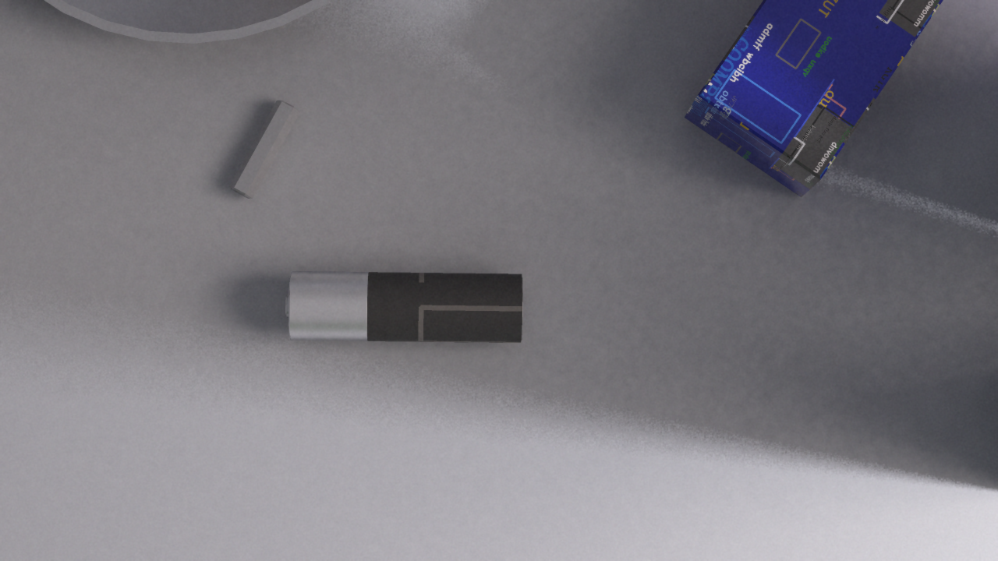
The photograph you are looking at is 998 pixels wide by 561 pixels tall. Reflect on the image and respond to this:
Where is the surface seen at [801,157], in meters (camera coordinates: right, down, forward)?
(0.089, -0.036, 0.721)

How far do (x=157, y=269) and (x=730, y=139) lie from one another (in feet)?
0.588

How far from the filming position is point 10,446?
29.42 inches

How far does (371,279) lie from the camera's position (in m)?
0.737

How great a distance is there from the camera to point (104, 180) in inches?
29.77

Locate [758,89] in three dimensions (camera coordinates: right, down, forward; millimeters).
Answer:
(76, -56, 723)

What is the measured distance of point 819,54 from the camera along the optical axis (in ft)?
2.377

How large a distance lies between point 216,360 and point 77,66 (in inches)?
3.97

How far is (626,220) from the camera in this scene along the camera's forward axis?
75.9cm

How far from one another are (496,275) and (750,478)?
10.0 centimetres

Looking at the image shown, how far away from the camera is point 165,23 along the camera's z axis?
0.740 meters

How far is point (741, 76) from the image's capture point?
723 mm

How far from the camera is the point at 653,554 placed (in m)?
0.749

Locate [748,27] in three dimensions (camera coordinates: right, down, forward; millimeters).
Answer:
(74, -75, 725)

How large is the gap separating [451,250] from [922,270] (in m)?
0.145

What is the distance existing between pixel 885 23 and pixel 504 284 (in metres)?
0.137

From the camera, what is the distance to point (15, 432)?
748mm

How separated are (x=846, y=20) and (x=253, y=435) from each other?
0.218 m
